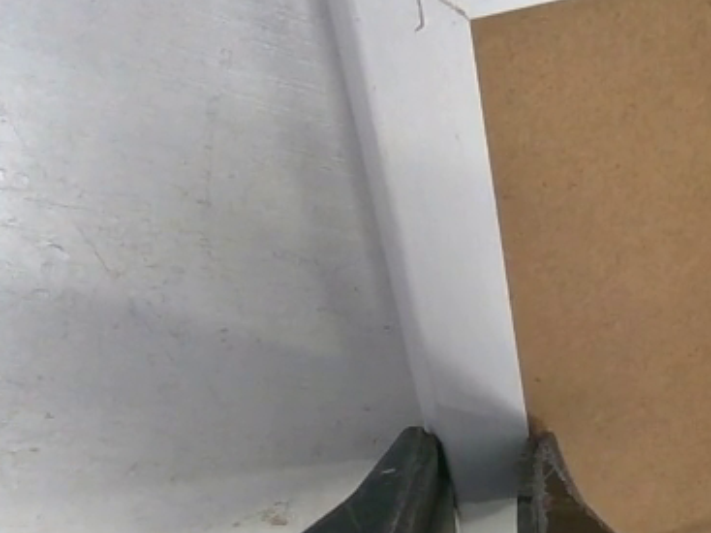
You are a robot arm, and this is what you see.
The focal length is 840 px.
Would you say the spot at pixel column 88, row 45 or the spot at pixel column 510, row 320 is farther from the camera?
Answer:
The spot at pixel column 510, row 320
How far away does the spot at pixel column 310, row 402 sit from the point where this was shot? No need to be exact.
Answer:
14cm
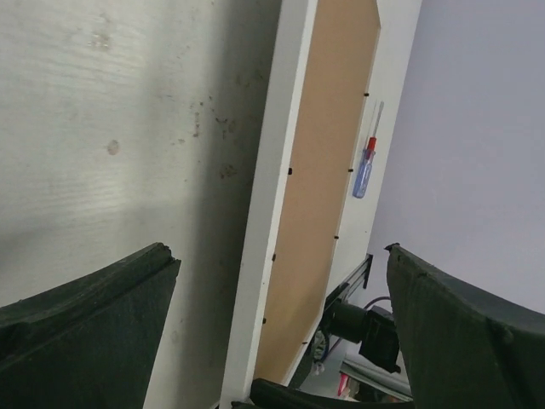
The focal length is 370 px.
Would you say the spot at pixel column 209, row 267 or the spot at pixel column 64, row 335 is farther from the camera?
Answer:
The spot at pixel column 209, row 267
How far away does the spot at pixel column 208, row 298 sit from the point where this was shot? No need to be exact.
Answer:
28cm
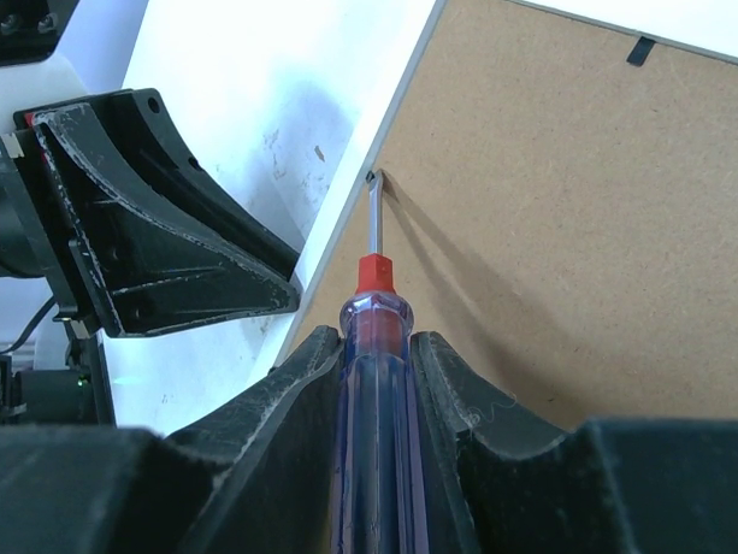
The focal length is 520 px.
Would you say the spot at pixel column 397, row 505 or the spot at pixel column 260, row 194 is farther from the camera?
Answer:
The spot at pixel column 260, row 194
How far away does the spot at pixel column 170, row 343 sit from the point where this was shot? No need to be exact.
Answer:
40cm
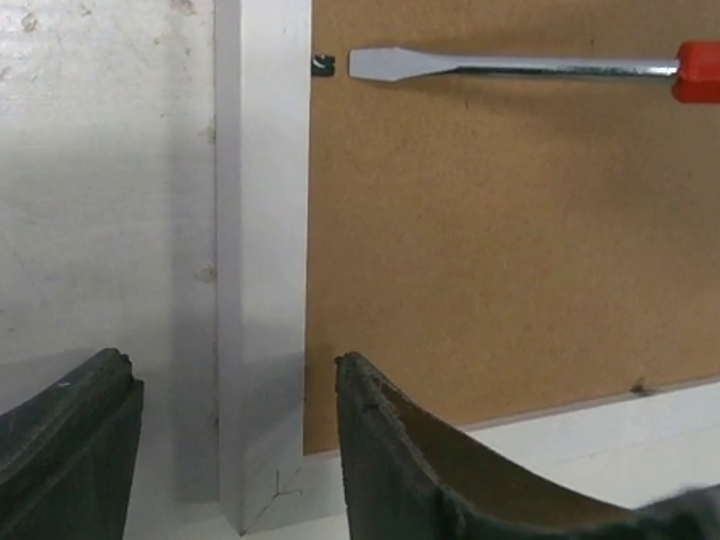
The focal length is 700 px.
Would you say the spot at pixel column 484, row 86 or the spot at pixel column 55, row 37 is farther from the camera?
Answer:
The spot at pixel column 484, row 86
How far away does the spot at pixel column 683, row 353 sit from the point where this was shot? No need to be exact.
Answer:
22cm
